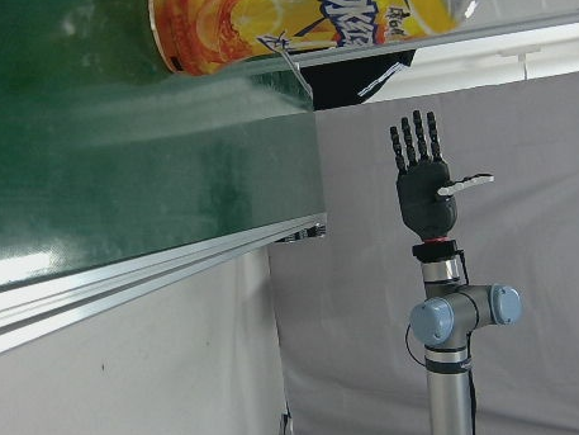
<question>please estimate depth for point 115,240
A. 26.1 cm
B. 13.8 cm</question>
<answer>A.</answer>
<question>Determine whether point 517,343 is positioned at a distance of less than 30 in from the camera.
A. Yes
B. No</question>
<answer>B.</answer>
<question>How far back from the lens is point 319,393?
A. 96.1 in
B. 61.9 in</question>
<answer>B.</answer>
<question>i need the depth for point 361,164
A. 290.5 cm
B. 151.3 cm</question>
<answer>B.</answer>
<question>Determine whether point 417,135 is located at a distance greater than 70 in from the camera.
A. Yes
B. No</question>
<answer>B.</answer>
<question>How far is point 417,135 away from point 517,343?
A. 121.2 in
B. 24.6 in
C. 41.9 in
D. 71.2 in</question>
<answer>B.</answer>
